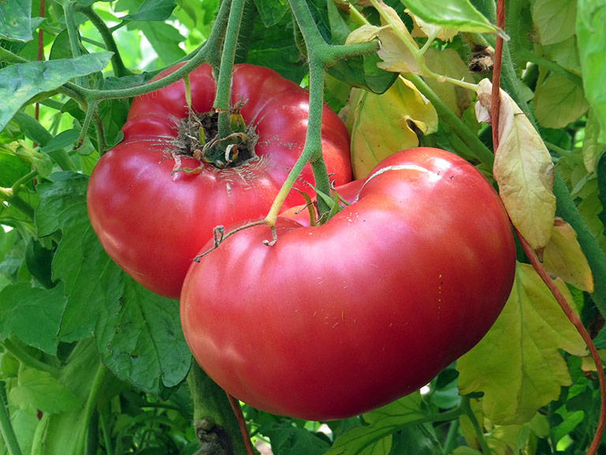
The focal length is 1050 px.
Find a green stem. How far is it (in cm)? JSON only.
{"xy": [454, 122], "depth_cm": 41.7}
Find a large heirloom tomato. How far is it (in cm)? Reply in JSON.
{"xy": [356, 292], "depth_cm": 32.3}
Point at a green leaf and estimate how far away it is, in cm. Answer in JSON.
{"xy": [76, 254], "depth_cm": 45.4}
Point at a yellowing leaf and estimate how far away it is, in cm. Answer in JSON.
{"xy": [521, 169], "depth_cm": 34.0}
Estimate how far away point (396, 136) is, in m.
0.420
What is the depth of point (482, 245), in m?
0.339
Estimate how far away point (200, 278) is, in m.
0.346
